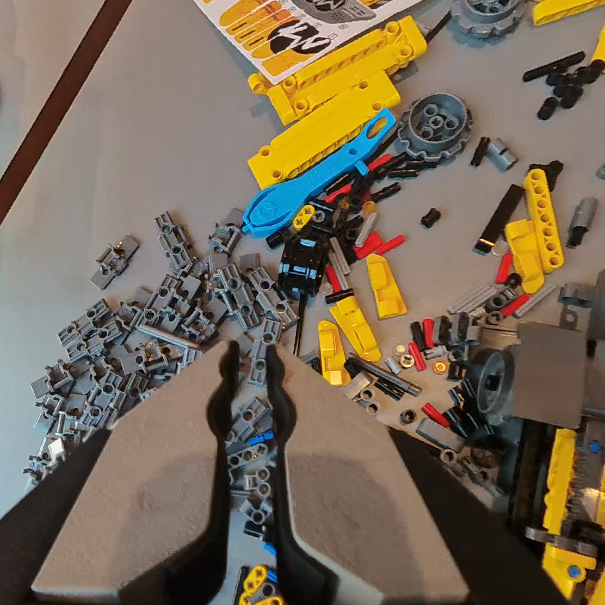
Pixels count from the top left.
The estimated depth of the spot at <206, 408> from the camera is 97 millimeters.
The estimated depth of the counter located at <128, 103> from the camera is 318 millimeters.
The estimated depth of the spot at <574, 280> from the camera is 255 millimeters.
